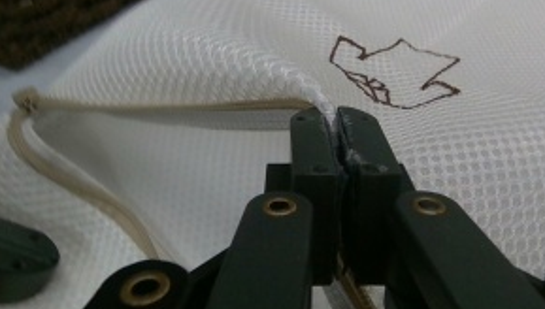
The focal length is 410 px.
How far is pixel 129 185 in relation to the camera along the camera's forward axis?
17.9 cm

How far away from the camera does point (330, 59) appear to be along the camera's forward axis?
0.718ft

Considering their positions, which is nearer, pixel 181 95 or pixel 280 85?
pixel 280 85

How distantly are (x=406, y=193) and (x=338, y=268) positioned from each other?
0.02 metres

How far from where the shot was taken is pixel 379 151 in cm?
8.8

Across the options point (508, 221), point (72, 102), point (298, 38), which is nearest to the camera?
point (508, 221)

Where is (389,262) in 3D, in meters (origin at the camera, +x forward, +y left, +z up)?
(0.080, -0.023, -0.021)

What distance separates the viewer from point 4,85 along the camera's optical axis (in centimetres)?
23.3

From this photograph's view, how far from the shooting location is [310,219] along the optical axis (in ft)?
0.23

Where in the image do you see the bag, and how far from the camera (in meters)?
(208,66), 0.149 meters

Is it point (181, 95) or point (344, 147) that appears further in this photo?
point (181, 95)

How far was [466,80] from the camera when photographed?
8.02 inches

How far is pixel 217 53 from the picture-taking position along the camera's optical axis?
0.481 feet

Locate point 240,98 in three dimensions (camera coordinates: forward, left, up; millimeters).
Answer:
(149, 11, 20)

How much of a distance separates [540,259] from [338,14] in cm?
17.6

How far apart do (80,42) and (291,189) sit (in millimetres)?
218

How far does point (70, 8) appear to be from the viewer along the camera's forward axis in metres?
0.24

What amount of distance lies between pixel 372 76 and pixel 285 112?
3.37 inches
